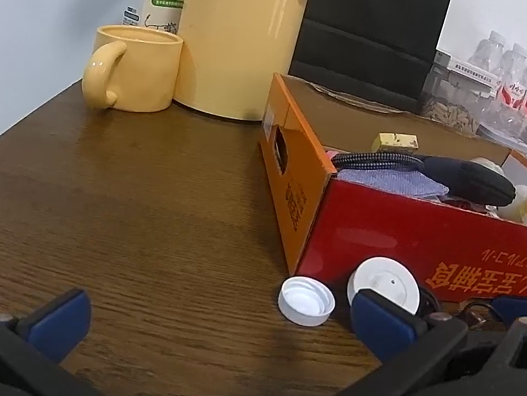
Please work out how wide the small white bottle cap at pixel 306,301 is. About 30 mm
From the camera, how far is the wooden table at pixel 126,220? About 253 mm
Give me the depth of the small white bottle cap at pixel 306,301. About 205 mm
